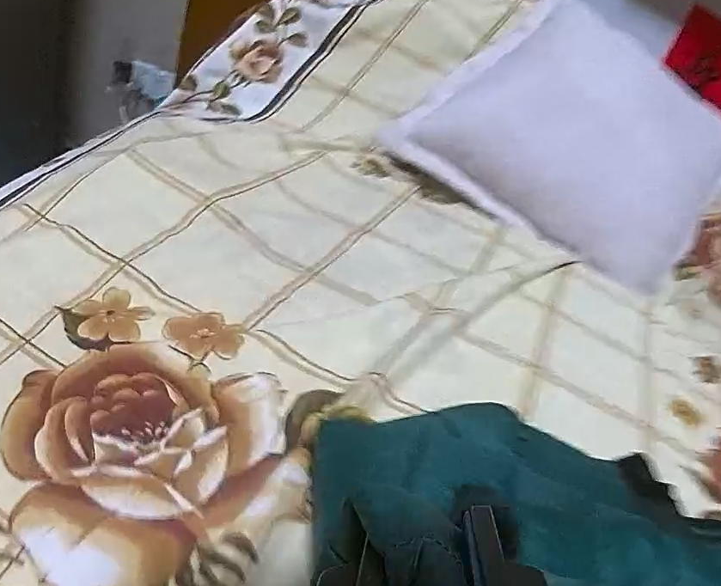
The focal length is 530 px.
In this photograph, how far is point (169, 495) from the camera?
24.8cm

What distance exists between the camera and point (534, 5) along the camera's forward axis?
678 mm

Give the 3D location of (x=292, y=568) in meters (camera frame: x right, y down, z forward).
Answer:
(-0.036, 0.131, 0.231)

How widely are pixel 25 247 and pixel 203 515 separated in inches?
10.53

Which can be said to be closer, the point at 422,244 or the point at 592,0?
the point at 422,244

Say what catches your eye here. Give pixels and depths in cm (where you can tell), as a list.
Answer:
- floral bedspread [5,284]: 33.1 cm
- white pillow [572,130]: 58.9 cm
- dark green quilted jacket [624,551]

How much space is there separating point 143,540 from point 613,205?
1.929ft

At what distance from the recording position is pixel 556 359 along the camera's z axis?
16.39 inches

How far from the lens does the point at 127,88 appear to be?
1.259m

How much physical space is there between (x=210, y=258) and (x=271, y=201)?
0.347ft

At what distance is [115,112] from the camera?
1.311 meters

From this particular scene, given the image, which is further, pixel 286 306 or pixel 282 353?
pixel 286 306

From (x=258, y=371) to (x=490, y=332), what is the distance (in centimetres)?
19.3

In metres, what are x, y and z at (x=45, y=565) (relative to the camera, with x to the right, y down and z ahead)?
(-0.159, 0.120, 0.199)

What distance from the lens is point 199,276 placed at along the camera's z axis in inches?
15.16

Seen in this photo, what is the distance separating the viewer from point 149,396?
0.969 feet

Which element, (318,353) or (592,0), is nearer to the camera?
(318,353)

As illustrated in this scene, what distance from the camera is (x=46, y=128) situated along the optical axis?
117.8cm
